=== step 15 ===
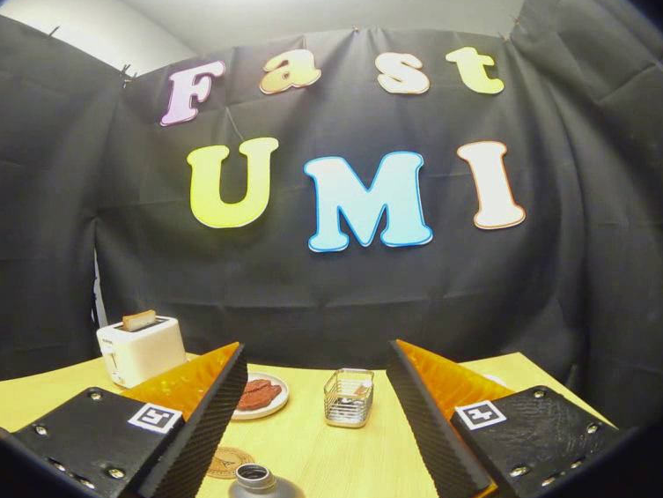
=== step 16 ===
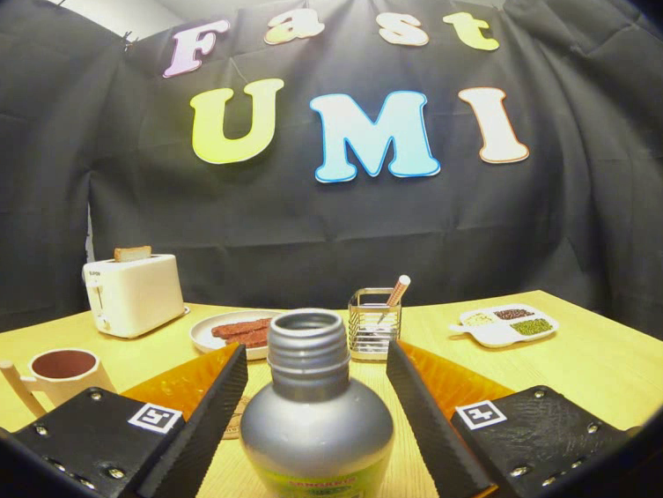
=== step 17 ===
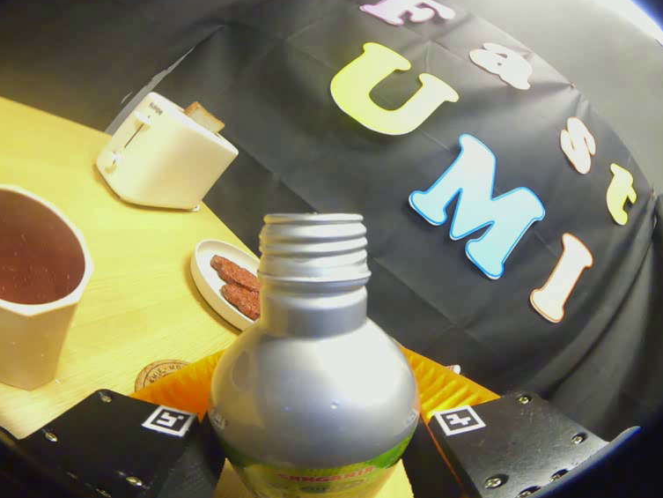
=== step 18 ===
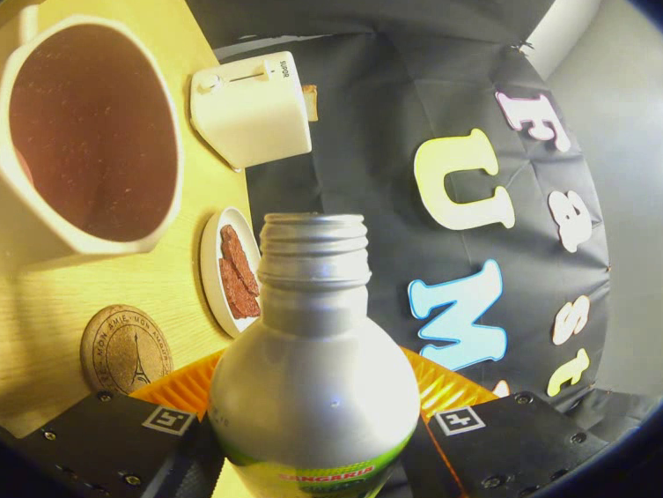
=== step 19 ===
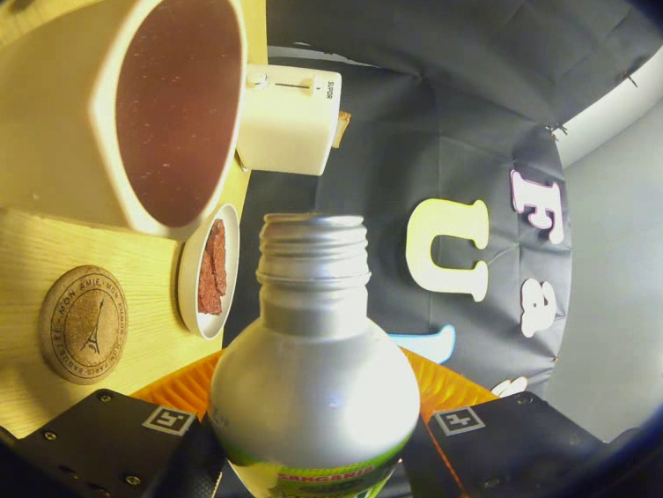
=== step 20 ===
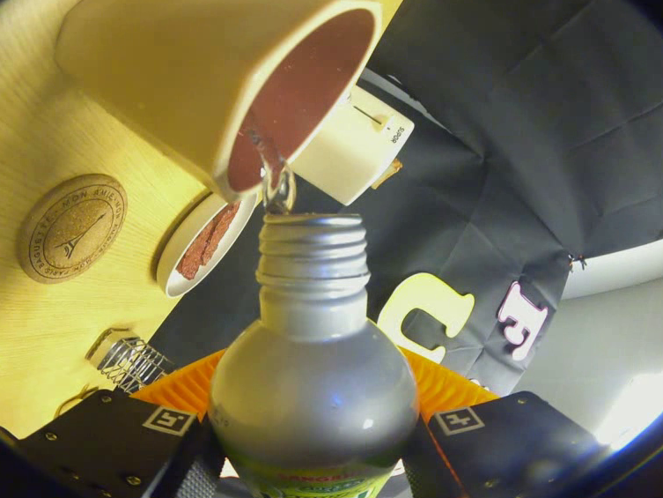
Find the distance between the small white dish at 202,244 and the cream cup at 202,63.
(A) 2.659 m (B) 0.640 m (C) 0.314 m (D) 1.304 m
(C) 0.314 m
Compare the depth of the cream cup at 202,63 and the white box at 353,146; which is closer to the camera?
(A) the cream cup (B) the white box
(A) the cream cup
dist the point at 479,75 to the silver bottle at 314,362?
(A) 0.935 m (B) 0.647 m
(A) 0.935 m
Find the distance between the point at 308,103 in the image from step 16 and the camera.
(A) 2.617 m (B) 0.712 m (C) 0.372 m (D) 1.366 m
(B) 0.712 m
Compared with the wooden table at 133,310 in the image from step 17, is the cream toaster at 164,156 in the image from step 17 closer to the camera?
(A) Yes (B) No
(B) No
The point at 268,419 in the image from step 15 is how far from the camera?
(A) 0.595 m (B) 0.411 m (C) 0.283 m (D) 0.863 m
(B) 0.411 m
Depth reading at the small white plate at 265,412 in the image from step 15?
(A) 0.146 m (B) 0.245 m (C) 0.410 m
(C) 0.410 m
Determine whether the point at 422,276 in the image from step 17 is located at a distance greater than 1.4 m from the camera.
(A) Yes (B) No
(B) No
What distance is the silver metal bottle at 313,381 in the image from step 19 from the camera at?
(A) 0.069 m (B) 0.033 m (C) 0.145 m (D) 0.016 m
(A) 0.069 m
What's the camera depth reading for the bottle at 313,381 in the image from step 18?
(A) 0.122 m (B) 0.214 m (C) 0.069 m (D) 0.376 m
(C) 0.069 m
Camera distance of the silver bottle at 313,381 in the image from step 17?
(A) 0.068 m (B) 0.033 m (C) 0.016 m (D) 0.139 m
(A) 0.068 m
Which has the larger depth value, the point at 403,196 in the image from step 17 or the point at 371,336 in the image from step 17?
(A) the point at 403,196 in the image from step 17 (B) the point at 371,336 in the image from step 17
(A) the point at 403,196 in the image from step 17
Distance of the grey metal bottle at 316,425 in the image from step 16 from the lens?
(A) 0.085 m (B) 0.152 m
(A) 0.085 m
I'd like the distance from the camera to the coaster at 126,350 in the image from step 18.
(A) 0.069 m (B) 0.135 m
(B) 0.135 m
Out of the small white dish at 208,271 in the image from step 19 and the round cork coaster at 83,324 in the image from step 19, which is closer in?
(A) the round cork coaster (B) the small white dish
(A) the round cork coaster
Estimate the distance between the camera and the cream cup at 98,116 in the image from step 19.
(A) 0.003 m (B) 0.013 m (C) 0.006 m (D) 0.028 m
(D) 0.028 m
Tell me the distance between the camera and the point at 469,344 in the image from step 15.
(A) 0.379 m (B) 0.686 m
(B) 0.686 m
